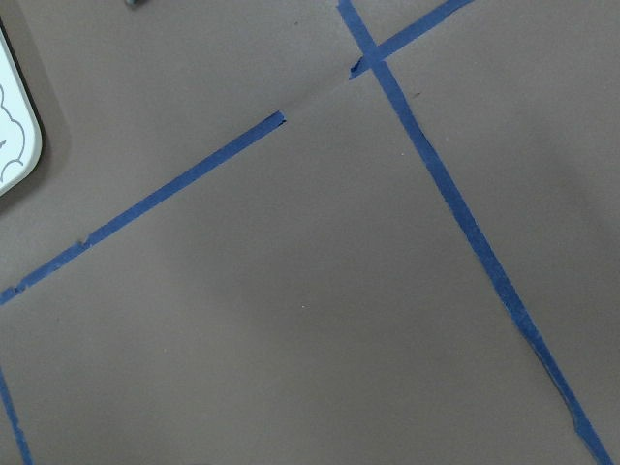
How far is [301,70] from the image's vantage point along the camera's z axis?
0.309 m

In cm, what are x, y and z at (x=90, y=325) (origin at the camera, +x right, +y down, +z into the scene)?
(-17.5, 7.4, 35.4)

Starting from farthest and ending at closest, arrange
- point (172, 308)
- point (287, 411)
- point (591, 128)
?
point (172, 308), point (287, 411), point (591, 128)

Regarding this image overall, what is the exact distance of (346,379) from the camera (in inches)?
11.54

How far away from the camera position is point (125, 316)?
0.345m

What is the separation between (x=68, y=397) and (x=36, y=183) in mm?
178

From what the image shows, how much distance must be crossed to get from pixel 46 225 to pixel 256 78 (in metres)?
0.214

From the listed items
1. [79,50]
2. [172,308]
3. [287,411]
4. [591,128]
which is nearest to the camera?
[591,128]

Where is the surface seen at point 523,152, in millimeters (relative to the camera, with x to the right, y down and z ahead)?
(126, -47, 266)

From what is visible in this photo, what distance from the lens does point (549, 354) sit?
258mm

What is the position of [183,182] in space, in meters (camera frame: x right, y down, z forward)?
(-0.095, -0.036, 0.333)

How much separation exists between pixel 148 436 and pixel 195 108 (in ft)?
0.812

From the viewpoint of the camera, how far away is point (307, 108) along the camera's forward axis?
30.7cm

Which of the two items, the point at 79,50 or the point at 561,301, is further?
the point at 79,50

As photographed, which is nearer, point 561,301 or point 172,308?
point 561,301

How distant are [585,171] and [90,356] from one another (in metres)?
0.370

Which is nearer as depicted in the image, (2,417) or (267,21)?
(267,21)

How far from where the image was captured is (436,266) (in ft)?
0.914

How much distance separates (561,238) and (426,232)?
76mm

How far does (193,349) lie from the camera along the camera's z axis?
327 mm

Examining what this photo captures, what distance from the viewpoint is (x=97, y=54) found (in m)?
0.361

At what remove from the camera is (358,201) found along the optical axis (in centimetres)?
29.4

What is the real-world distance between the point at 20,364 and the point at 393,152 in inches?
13.73
